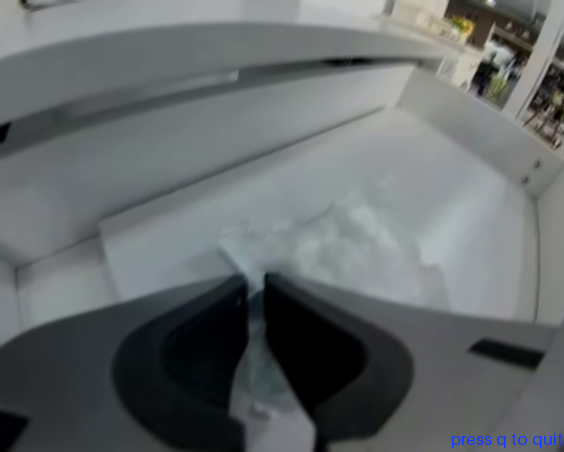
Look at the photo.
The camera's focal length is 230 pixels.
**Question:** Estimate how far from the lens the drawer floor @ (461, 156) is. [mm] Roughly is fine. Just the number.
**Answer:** 273

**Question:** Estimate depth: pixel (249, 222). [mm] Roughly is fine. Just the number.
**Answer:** 150

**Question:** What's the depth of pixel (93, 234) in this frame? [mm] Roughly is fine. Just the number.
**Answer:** 129

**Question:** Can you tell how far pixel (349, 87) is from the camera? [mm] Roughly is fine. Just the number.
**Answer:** 216

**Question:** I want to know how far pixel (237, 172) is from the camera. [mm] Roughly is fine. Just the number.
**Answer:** 174

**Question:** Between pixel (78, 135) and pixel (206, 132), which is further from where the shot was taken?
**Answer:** pixel (206, 132)

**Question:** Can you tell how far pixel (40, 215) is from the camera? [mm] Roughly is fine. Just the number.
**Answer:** 91

